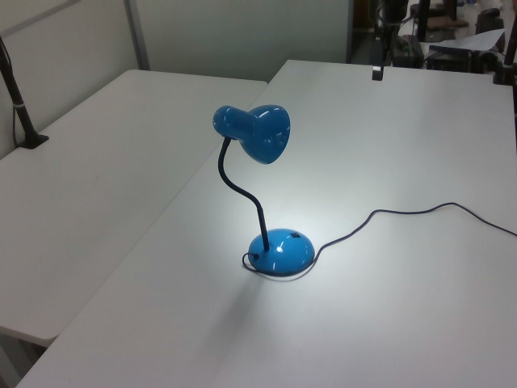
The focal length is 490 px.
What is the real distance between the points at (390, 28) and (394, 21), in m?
0.035
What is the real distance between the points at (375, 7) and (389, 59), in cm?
15.4
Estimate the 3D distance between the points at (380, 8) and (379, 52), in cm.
8.1
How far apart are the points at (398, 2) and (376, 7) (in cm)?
4.1
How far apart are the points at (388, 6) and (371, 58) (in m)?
0.102
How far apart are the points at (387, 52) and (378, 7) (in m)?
0.093
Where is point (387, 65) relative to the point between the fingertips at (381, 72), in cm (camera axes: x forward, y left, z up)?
2.1, -1.8, 2.1
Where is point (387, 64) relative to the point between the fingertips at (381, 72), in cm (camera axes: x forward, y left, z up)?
2.0, -1.7, 2.3
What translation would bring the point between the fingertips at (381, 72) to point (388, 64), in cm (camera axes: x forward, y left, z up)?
1.8, -2.1, 2.2
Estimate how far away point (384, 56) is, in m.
1.001
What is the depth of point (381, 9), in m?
0.948
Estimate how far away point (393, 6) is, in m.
0.938
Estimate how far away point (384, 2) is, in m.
0.963
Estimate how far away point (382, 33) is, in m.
0.975
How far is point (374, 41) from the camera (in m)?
0.962
